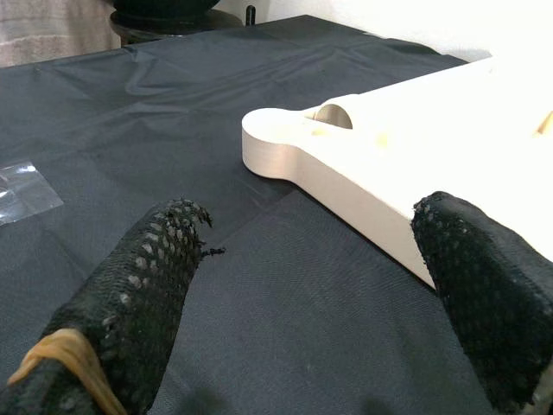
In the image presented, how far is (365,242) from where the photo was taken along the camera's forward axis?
21.2 cm

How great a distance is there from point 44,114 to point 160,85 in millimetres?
112

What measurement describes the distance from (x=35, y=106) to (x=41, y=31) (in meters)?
0.600

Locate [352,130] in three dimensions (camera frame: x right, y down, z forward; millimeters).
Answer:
(54, -53, 247)

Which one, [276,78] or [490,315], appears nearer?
[490,315]

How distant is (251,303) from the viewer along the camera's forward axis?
174 mm

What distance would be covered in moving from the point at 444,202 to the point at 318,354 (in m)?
0.103

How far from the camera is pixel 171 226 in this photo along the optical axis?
82mm

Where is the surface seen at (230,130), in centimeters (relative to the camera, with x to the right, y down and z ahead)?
(-4.0, -6.4, 30.1)

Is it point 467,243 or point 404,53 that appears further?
point 404,53

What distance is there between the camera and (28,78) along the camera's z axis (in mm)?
339

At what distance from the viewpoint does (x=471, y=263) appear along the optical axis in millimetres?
73

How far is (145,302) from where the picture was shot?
0.216 ft

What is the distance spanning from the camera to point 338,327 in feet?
0.560

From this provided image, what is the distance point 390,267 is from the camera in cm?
20.0

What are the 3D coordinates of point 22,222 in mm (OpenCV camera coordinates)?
(-142, 9, 195)

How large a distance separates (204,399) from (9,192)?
175 millimetres

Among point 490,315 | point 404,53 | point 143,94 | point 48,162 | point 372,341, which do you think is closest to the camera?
point 490,315

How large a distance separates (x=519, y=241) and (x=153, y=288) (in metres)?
0.073

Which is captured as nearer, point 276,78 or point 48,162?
point 48,162

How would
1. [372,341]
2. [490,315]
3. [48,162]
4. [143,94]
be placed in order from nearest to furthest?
[490,315] < [372,341] < [48,162] < [143,94]

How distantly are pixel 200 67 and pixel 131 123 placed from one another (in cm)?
15.8

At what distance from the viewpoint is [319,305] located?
0.178m
